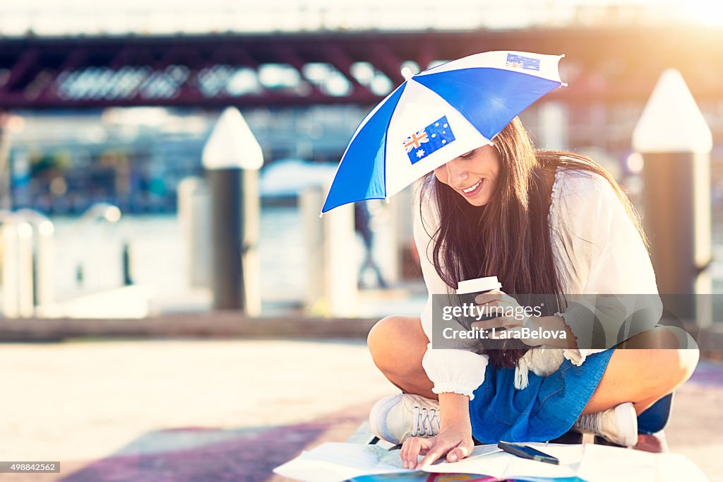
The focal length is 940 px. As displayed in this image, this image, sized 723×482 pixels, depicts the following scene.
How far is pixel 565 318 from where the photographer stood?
7.57 ft

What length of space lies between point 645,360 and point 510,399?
0.37m

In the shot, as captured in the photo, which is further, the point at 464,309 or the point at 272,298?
the point at 272,298

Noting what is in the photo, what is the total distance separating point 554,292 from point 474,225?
0.27 meters

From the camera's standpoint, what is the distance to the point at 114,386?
4.61 metres

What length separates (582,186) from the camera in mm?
2395

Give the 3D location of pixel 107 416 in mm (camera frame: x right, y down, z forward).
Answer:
(-1068, 738, 3941)

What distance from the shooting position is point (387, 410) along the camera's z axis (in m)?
2.66

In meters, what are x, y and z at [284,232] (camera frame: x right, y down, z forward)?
(-3.30, -0.38, 40.03)

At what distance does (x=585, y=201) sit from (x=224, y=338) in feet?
13.1

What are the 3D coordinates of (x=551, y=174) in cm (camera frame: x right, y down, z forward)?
(49, -17, 243)

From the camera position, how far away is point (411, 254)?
544 inches

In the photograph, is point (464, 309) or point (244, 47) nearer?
point (464, 309)

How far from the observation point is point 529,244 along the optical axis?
239 centimetres

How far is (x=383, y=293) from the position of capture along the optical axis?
12133mm

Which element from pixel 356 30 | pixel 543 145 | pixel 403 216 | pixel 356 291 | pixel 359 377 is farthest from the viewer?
pixel 356 30

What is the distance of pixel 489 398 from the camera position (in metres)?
2.57

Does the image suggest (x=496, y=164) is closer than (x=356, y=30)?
Yes

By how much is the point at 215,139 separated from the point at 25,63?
3683 cm

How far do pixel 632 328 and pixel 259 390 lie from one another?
2.36m

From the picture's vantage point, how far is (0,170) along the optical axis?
7950cm

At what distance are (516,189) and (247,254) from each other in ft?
15.2

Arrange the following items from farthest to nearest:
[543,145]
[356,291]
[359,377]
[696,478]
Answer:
1. [356,291]
2. [359,377]
3. [543,145]
4. [696,478]
